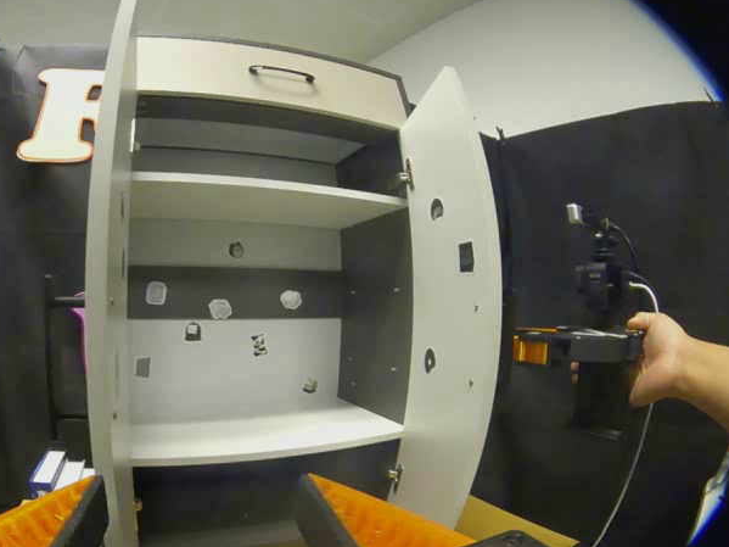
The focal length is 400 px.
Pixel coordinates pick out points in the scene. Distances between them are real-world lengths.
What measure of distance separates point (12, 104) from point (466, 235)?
39.72 inches

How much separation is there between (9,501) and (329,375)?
878 millimetres

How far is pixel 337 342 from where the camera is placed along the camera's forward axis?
0.880 m

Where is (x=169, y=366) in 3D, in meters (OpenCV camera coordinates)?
(-0.374, 0.208, 0.671)

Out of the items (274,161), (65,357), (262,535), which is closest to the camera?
(262,535)

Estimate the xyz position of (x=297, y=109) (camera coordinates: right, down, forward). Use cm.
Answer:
(-8.6, -31.1, 59.9)

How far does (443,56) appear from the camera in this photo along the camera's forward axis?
6.113ft

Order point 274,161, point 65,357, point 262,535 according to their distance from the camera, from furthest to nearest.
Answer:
1. point 274,161
2. point 65,357
3. point 262,535

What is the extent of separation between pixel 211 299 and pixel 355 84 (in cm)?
56.1

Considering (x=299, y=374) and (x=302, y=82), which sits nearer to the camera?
(x=302, y=82)

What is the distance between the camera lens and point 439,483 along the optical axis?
50.4 centimetres

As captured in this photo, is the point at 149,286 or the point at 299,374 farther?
the point at 299,374

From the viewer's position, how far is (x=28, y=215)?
59.8 centimetres

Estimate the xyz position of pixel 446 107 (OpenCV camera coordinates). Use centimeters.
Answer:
(15.0, -28.0, 54.8)

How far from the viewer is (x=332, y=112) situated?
62.7cm

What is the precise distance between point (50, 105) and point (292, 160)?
0.605 metres

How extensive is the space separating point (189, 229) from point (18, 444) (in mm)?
706

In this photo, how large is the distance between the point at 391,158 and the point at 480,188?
267 mm

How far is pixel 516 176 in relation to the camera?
4.133 ft

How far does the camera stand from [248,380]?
75.9 cm

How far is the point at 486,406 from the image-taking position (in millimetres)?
469

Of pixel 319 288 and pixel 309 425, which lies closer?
pixel 309 425

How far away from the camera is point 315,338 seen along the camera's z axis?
0.850 meters
